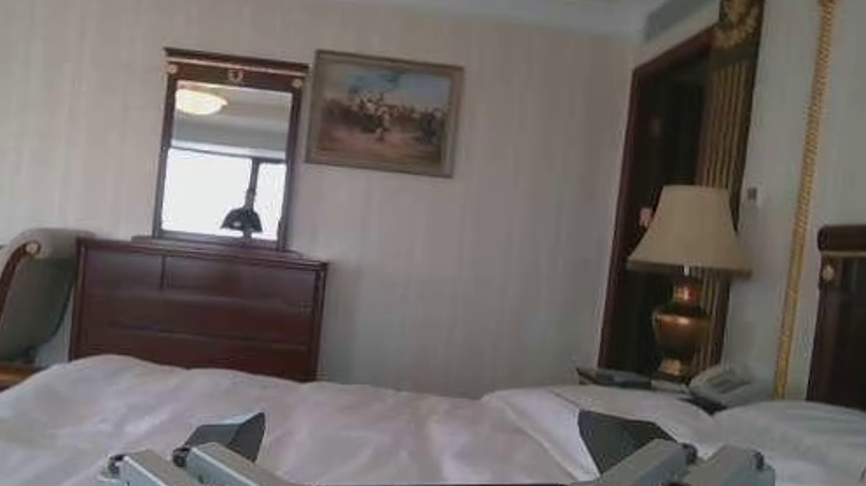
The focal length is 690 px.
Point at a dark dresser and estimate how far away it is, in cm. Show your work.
Pixel: (179, 303)
Edge pixels: (76, 294), (321, 318)
Size in the image = √((321 - 76)² + (318 - 294)²) = 246 px
Physical size ≈ 109.0 cm
Depth = focal length × physical size / size in the image = 690 × 109.0 / 246 = 305.7 cm
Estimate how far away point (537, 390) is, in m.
1.685
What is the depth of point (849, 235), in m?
1.888
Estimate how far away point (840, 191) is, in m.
2.036
